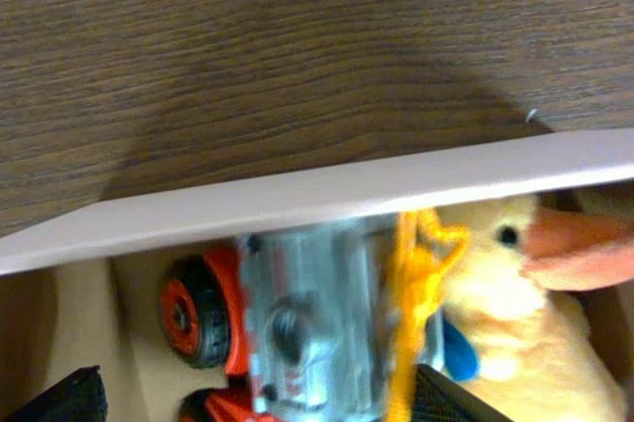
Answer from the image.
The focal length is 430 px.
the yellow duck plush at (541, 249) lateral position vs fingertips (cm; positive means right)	9
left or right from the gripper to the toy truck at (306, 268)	right
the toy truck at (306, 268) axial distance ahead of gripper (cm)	2
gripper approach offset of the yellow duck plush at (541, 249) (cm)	4
